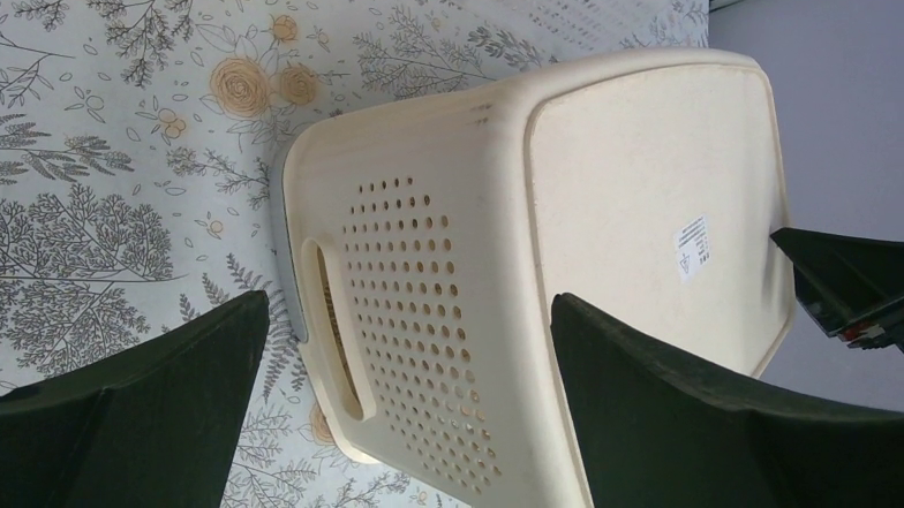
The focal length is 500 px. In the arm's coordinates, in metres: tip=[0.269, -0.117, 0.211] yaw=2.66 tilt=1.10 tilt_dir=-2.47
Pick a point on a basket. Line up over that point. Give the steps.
Basket: pixel (542, 184)
Spot straight below the gripper: (210, 285)
Offset right in the image ~ 0.075 m
Offset up in the image ~ 0.044 m
Image right, in the arm's axes = (cos(yaw), sin(yaw)) = (cos(2.66), sin(2.66)) = (-0.886, 0.463)
Image up, in the arm's axes = (-sin(yaw), cos(yaw)) = (-0.463, -0.886)
Move = offset right * image right + offset up * image up = 0.075 * (-0.886, 0.463) + 0.044 * (-0.463, -0.886) = (-0.087, -0.004) m
New position = tip + move = (0.269, -0.117) + (-0.087, -0.004) = (0.182, -0.121) m
Distance to move = sqrt((-0.087)**2 + (-0.004)**2) = 0.087 m
Already lined up (within 0.02 m)? 0.087 >= 0.02, so no
